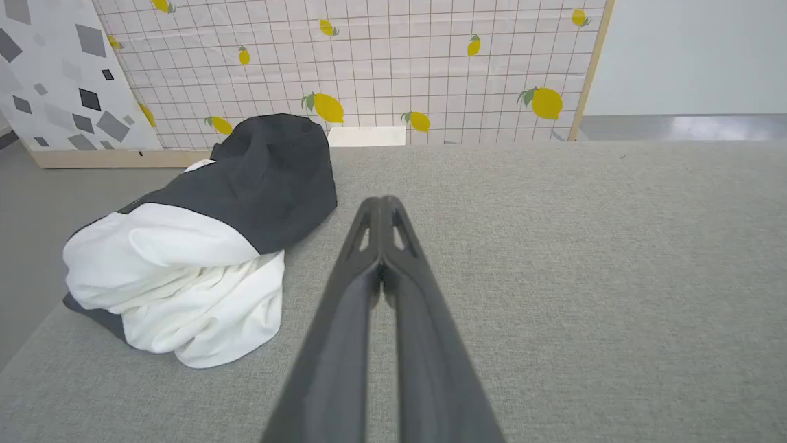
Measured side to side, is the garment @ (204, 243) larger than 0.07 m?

yes

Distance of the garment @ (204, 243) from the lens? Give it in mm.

224 mm from the camera.

